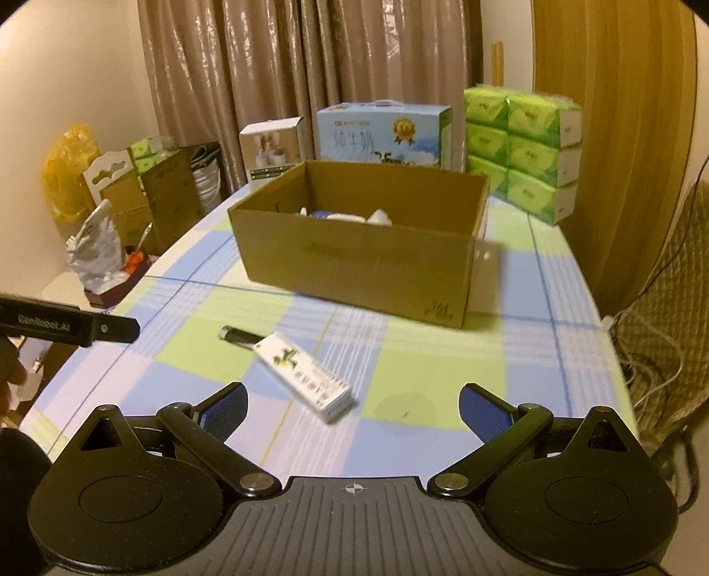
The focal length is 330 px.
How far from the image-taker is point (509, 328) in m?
0.39

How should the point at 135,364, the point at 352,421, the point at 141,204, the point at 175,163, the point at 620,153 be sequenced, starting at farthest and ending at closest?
1. the point at 175,163
2. the point at 141,204
3. the point at 620,153
4. the point at 135,364
5. the point at 352,421

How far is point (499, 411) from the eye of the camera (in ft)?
0.30

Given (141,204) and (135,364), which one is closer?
(135,364)

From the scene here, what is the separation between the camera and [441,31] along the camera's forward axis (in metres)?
1.03

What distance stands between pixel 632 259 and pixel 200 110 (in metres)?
2.08

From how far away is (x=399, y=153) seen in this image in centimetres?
61.6

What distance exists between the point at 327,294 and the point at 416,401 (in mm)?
195

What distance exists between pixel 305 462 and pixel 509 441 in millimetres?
253

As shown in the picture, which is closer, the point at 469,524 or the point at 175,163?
the point at 469,524

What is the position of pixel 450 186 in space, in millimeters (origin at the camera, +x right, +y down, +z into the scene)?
(151, -189, 482)

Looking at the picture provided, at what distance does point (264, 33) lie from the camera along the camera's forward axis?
1.14 m

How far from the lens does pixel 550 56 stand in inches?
18.25

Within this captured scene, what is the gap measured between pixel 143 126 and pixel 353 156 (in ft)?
5.74

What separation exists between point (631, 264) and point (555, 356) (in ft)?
2.34

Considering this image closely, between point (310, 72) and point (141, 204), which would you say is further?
point (310, 72)

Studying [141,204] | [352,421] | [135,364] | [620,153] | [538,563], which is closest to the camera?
[538,563]

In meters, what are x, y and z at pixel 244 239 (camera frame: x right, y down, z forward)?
(-0.157, -0.097, 0.451)

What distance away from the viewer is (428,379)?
0.35 m

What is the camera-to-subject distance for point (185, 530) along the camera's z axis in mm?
40

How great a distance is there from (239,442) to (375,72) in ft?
5.00

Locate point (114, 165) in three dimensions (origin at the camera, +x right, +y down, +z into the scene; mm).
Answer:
(-1171, -694, 1197)

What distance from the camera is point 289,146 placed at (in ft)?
2.12
